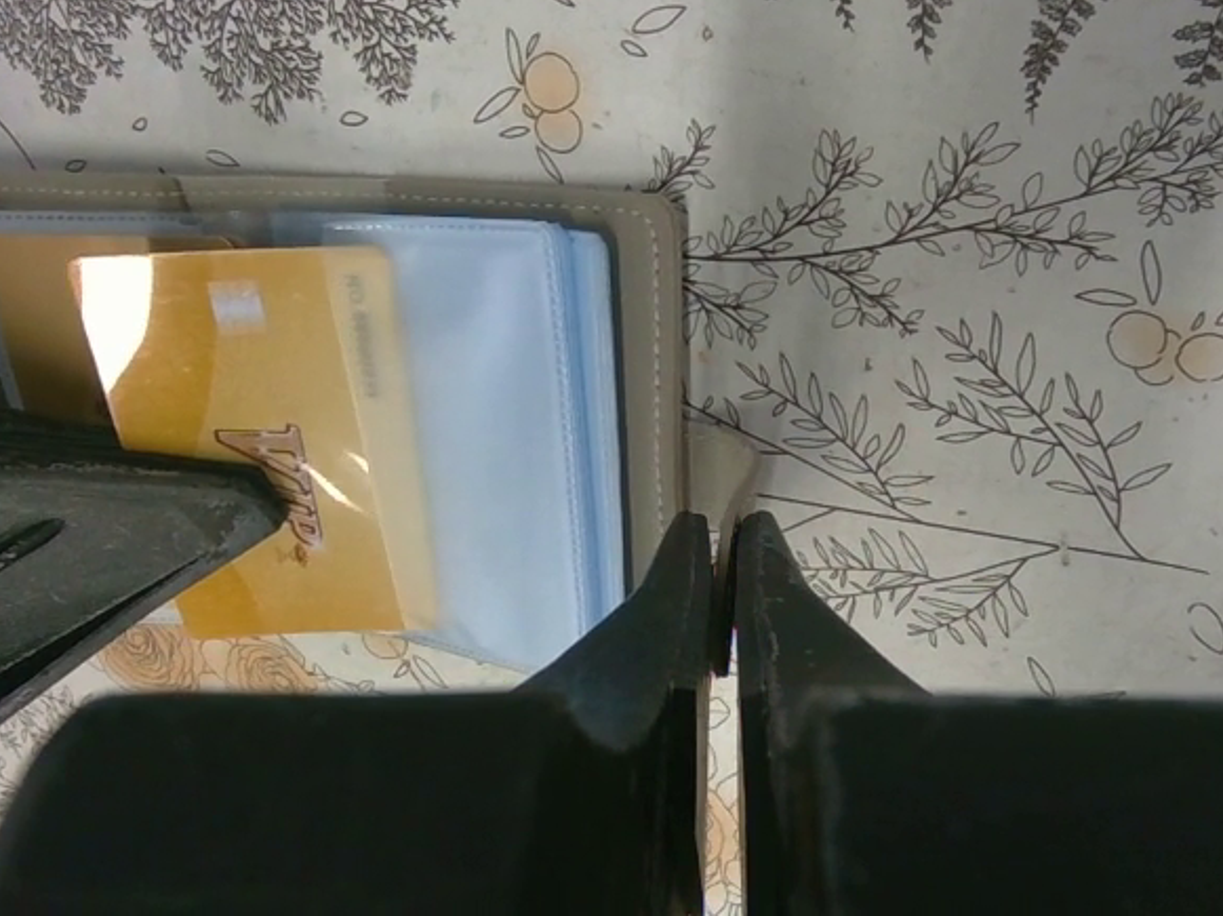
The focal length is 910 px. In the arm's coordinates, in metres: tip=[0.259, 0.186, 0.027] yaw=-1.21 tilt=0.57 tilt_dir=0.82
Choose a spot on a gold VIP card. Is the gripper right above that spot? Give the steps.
Gold VIP card: at (247, 348)
Where the gripper would land: (762, 474)
Offset right in the picture ≈ -0.092 m
Offset up in the picture ≈ 0.024 m
Picture right, in the arm's axes = (cos(yaw), sin(yaw)) = (cos(-1.21), sin(-1.21)) = (0.353, -0.936)
Picture up, in the arm's axes = (-sin(yaw), cos(yaw)) = (0.936, 0.353)
Move = offset right * picture right + offset up * picture up = -0.092 * (0.353, -0.936) + 0.024 * (0.936, 0.353) = (-0.010, 0.095) m
Target = tip + move = (0.259, 0.186) + (-0.010, 0.095) = (0.249, 0.281) m
Distance to move = sqrt((-0.010)^2 + 0.095^2) = 0.096 m
Lined up (within 0.02 m)? 0.096 >= 0.02, so no
